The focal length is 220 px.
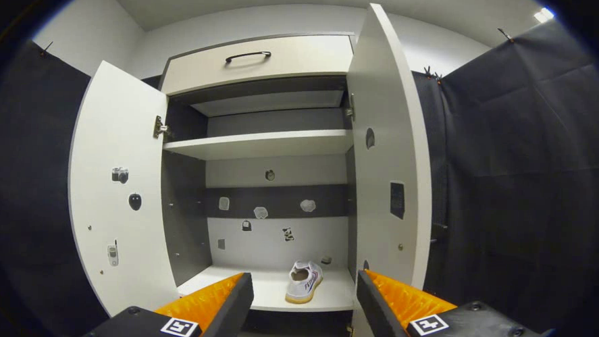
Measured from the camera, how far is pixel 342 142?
532 mm

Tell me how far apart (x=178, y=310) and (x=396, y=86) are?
27.7cm

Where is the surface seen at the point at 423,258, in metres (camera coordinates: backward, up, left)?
(-0.162, -0.094, -0.116)

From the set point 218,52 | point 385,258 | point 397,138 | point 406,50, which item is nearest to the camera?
point 397,138

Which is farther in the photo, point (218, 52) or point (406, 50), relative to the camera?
point (406, 50)

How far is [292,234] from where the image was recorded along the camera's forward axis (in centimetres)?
70.2

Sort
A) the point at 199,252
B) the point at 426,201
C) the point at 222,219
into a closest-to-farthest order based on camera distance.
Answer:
the point at 426,201 → the point at 199,252 → the point at 222,219

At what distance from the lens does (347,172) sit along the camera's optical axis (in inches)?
27.47

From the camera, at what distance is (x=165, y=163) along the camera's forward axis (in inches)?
19.48

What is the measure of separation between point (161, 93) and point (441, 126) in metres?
1.274

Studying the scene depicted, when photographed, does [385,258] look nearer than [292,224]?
Yes

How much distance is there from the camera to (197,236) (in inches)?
24.92

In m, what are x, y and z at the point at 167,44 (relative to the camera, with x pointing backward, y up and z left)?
(-1.076, 0.998, 0.925)

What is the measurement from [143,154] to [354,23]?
1.551m

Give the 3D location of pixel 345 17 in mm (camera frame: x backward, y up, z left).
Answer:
(-1178, 1244, -321)

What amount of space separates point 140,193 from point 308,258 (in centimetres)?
56.7

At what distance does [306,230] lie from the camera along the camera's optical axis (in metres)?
0.699

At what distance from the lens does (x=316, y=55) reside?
0.465 meters

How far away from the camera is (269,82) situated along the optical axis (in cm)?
48.9

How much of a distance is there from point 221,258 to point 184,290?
262 mm

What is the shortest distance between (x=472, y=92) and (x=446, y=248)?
0.950 m

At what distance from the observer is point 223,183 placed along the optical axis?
74.5 cm

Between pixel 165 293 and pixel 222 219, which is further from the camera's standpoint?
pixel 222 219
